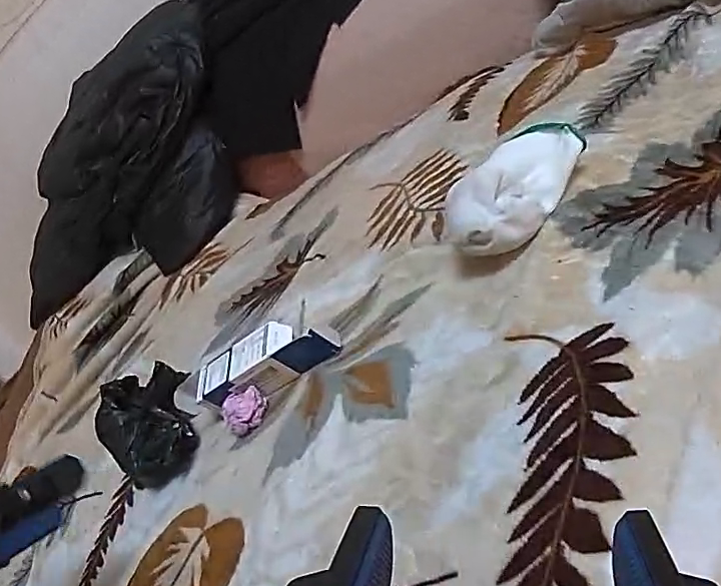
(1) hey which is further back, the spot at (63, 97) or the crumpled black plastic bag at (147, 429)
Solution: the spot at (63, 97)
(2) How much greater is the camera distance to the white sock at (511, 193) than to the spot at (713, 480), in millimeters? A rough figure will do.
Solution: 170 millimeters
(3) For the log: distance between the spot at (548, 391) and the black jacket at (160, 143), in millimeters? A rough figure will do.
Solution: 641 millimeters
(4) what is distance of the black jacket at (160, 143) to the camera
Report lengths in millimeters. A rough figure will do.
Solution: 754 millimeters
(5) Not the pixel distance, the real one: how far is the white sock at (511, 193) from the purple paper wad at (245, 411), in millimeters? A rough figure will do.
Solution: 225 millimeters
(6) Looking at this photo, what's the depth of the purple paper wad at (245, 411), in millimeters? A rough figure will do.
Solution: 412 millimeters
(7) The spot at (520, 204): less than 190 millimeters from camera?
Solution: no
